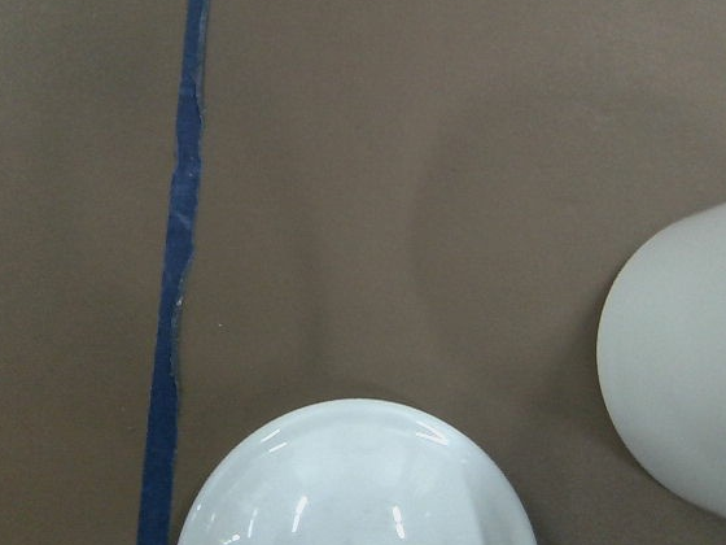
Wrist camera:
**Estimate the distance between the camera and the spot at pixel (438, 43).
Options: 11.9 centimeters | 21.0 centimeters**
21.0 centimeters

**How far does the spot at pixel (22, 62) sit from the spot at pixel (507, 296)?
Options: 12.7 centimeters | 26.1 centimeters | 8.8 centimeters | 18.2 centimeters**
18.2 centimeters

**Is the camera closer to the spot at pixel (22, 62) than to the spot at pixel (635, 305)?
Options: No | Yes**
No

**What's the depth of the spot at pixel (403, 162) in this frame?
Options: 9.8 centimeters | 4.7 centimeters | 20.4 centimeters**
20.4 centimeters

**how far between the spot at pixel (254, 87) and the spot at pixel (635, 305)
Options: 13.9 centimeters | 28.8 centimeters**
13.9 centimeters

